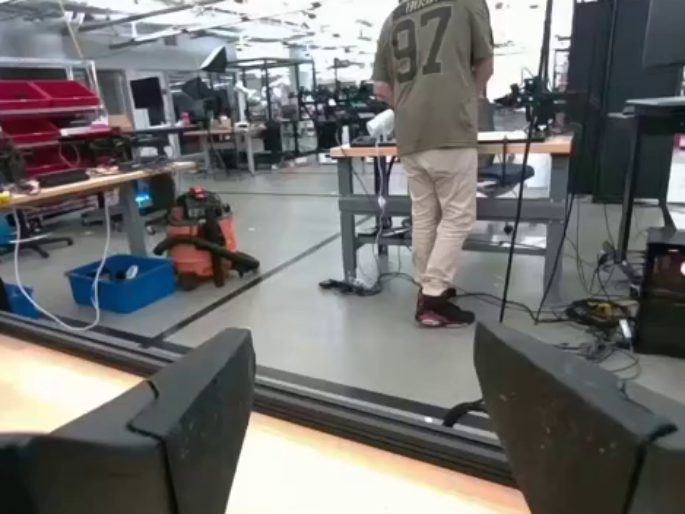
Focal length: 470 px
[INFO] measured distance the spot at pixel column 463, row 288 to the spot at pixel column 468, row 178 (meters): 0.76
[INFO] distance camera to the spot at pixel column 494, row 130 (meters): 2.31
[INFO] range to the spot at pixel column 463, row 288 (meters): 2.49
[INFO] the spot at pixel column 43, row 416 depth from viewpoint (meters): 0.39
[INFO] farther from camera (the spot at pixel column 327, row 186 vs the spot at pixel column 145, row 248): spot at pixel column 327, row 186
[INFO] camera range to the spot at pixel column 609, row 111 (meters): 2.76
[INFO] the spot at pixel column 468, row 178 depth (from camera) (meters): 1.91
